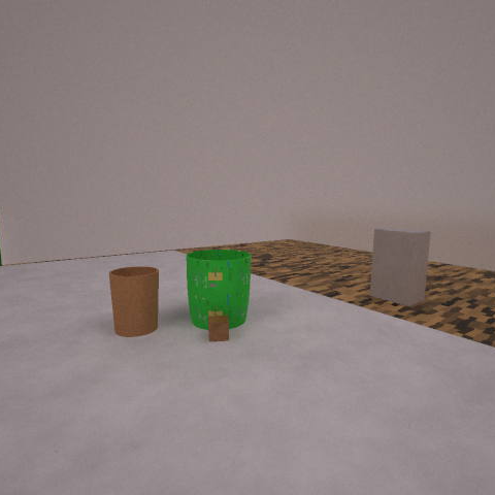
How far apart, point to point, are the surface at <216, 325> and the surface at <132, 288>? about 11.1 centimetres
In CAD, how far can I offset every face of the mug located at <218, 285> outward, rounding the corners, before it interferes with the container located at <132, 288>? about 3.6 centimetres
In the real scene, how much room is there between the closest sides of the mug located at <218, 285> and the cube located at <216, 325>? about 0.7 centimetres
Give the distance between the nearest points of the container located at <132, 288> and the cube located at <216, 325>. about 7.1 centimetres
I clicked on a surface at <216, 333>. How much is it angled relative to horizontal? about 90 deg
